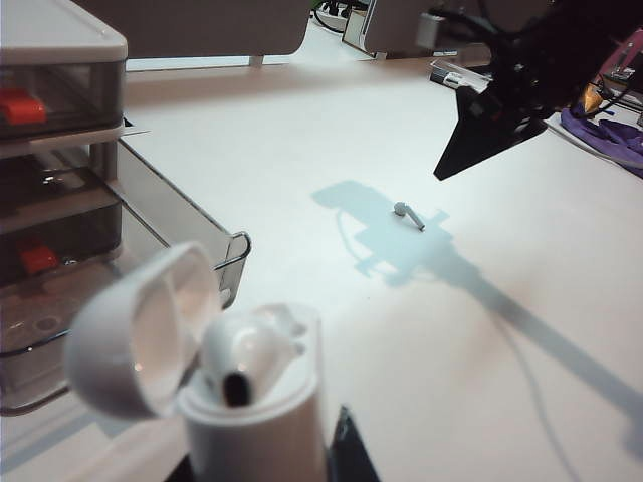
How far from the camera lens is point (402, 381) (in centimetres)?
32.3

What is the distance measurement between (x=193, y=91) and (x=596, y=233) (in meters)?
0.580

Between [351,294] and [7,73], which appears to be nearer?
[7,73]

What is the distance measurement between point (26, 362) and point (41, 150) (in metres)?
0.137

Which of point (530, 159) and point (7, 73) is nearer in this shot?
point (7, 73)

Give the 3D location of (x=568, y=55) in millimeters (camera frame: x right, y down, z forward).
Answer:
(166, -130, 319)

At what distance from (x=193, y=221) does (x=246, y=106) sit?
1.363 feet

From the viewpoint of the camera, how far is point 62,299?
0.301m

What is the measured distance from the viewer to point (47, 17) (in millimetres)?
255

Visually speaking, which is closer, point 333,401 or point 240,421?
point 240,421

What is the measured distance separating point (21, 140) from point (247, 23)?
1.775 feet

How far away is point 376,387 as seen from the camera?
0.313 metres

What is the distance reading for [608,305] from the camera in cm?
48.0

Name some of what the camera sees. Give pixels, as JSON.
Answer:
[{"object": "earphone case", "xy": [256, 421]}, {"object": "drawer", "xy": [60, 151]}]

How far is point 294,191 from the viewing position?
0.492 m

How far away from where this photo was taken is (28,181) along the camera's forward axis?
287mm

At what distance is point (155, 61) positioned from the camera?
67.5 cm

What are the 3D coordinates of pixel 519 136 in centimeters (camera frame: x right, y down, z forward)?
(15.0, -8.4, 36.3)
